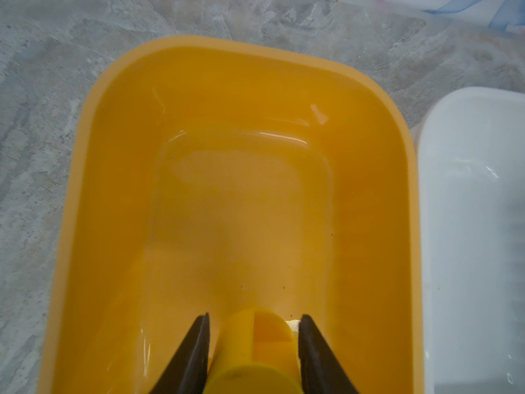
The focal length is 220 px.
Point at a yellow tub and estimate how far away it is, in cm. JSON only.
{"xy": [241, 196], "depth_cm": 16.4}
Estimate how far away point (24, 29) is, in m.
0.16
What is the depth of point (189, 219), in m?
0.16
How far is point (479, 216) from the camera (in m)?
0.20
